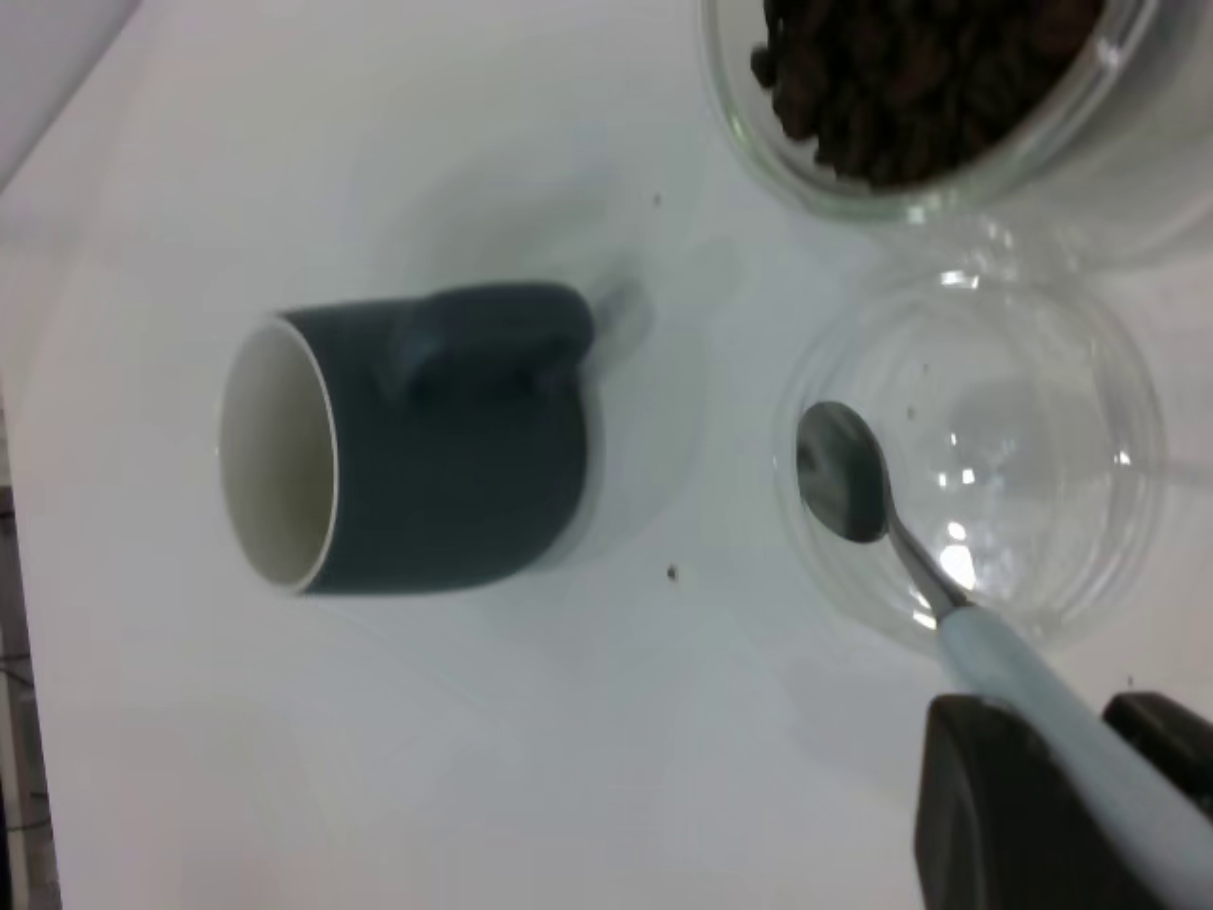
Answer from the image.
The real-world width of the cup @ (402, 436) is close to 111 millimeters.
